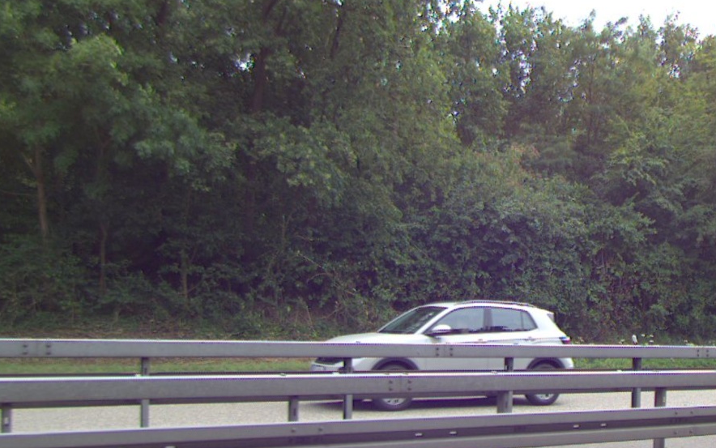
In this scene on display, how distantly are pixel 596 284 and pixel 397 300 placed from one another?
7.70 meters

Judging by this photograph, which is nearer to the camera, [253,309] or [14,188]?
[253,309]

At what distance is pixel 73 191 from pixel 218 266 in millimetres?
4505

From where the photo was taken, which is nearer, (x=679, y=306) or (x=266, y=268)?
(x=266, y=268)

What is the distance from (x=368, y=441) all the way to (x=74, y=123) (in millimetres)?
16917

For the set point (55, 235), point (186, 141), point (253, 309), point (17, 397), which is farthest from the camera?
point (253, 309)

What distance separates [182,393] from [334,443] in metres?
1.20

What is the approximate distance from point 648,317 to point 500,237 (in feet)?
24.3

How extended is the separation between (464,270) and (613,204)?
698 cm

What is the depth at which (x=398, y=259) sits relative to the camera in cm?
2690

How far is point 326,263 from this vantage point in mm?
25566

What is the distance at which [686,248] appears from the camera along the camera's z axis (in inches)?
1206

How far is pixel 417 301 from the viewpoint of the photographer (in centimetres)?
2700

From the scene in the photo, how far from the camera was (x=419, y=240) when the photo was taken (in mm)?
27817

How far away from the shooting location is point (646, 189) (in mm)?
30078

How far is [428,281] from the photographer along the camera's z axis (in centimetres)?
2670

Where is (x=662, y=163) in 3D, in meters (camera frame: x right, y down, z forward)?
(12.14, -2.41, 31.00)

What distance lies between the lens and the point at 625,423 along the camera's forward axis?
7397 millimetres

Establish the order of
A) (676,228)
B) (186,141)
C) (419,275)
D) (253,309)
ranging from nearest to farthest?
(186,141)
(253,309)
(419,275)
(676,228)

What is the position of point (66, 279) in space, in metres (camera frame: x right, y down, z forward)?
(-7.55, 1.48, 22.45)

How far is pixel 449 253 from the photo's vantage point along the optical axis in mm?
27437

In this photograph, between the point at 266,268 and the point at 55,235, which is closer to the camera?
the point at 55,235

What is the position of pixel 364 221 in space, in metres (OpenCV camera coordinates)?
(0.29, -0.07, 28.18)
